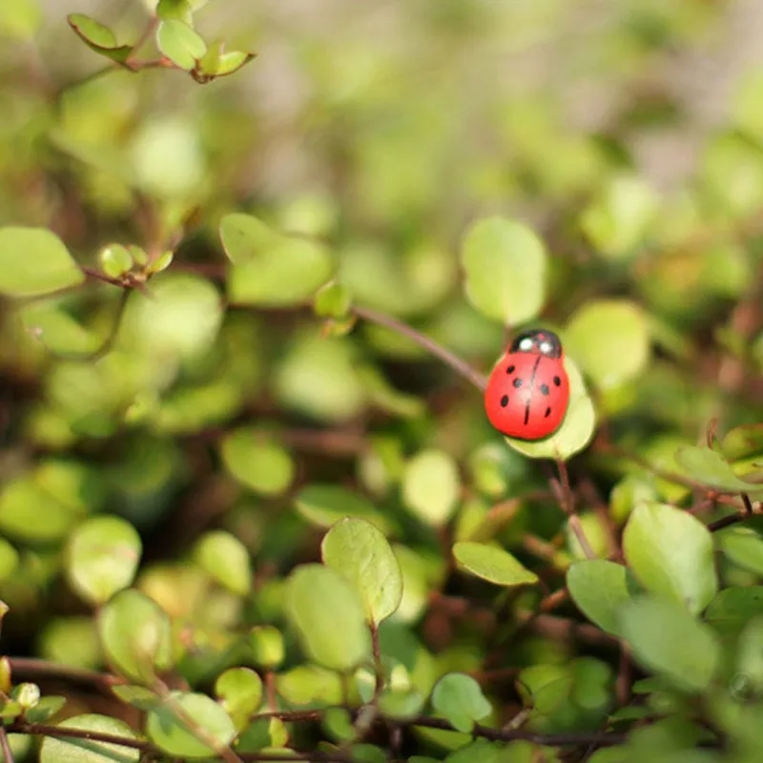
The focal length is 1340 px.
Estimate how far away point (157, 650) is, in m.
0.15
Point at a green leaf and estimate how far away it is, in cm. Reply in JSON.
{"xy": [671, 554], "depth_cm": 14.3}
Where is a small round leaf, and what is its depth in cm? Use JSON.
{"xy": [505, 270], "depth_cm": 17.2}
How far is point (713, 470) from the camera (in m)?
0.14
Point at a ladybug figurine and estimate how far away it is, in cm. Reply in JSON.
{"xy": [528, 387], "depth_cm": 15.5}
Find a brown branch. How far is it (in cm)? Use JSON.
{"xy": [424, 344], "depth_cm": 16.5}
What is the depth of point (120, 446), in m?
0.20
